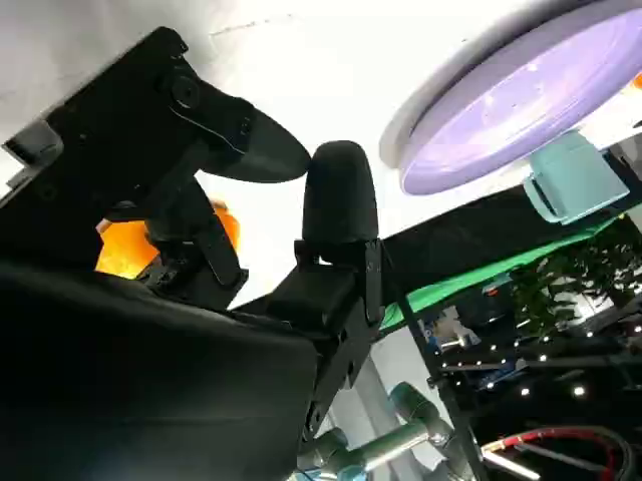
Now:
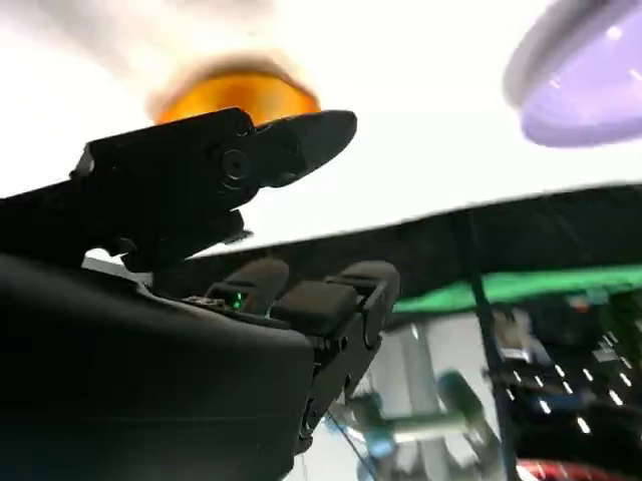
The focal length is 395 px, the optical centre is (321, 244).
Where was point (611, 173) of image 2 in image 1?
[483, 190]
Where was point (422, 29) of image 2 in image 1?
[304, 137]
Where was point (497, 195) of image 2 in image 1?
[399, 228]
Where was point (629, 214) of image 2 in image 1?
[508, 210]
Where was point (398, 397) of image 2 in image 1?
[360, 425]
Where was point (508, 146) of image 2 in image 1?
[397, 195]
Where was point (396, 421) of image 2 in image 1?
[364, 448]
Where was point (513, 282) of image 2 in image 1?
[432, 290]
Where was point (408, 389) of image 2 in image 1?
[366, 411]
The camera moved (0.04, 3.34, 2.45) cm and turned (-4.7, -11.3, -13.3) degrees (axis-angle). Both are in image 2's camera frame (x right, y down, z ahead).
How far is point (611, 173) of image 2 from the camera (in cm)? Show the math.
In image 1: (483, 190)
Lens distortion: small
With the camera's turn undone = (483, 190) rotated by (4.7, 11.3, 13.3) degrees = (599, 202)
Shift in y = 202 − 173 = 29 px
Pixels from centre = 202 − 244 = -42 px
Depth = (focal length × move down − pixels from centre × move ahead) / shift = (395 × 3.34 − (-42) × 2.45) / 29 = (1319.3 − (-102.9)) / 29 = 1422.2 / 29 = 49.0 cm
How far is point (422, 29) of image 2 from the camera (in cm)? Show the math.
In image 1: (304, 137)
Lens distortion: small
With the camera's turn undone = (304, 137) rotated by (4.7, 11.3, 13.3) degrees = (413, 107)
Shift in y = 107 − 29 = 78 px
Pixels from centre = 107 − 244 = -137 px
Depth = (focal length × move down − pixels from centre × move ahead) / shift = (395 × 3.34 − (-137) × 2.45) / 78 = (1319.3 − (-335.65)) / 78 = 1654.95 / 78 = 21.2 cm
